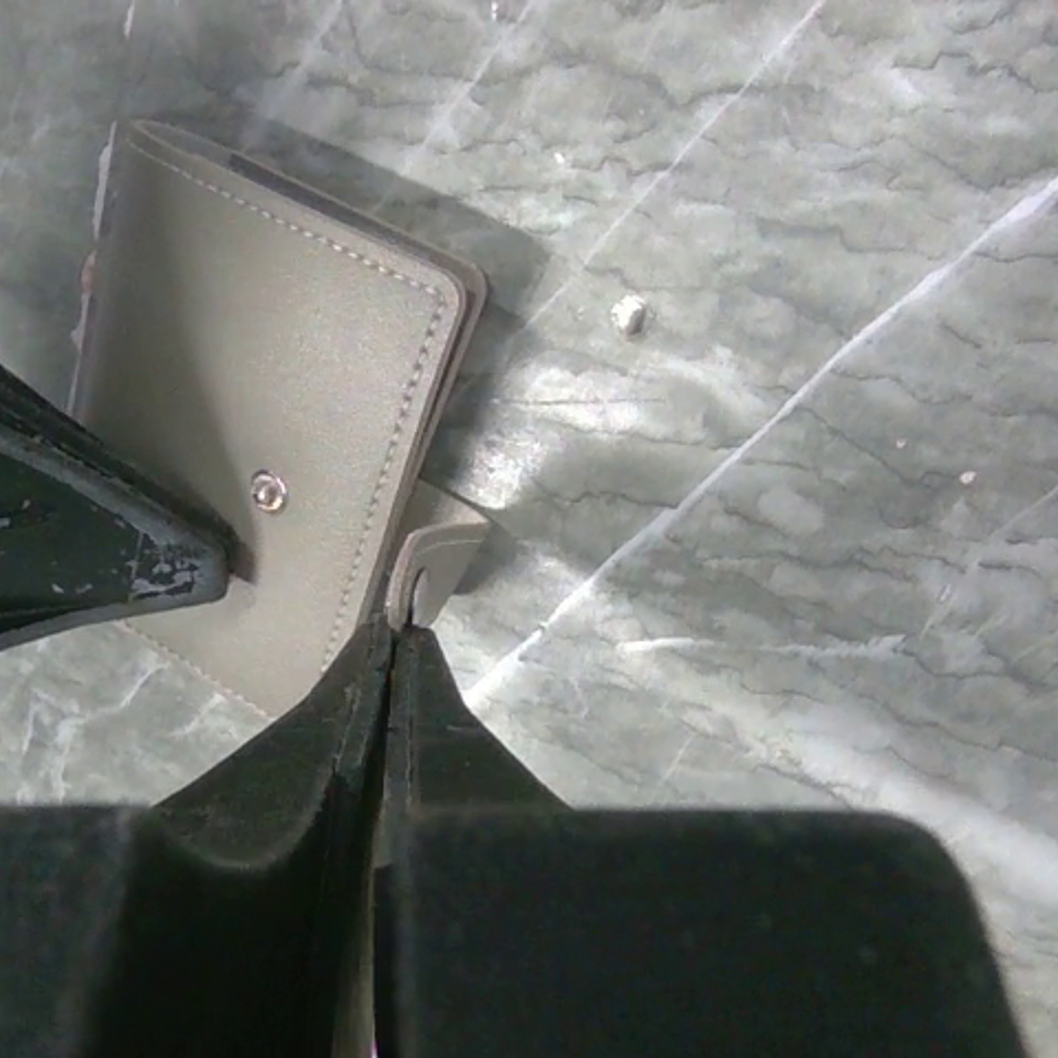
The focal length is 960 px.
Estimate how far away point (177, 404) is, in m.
0.19
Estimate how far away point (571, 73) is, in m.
0.15
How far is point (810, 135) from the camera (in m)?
0.14
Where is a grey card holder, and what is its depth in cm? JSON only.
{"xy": [281, 318], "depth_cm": 17.2}
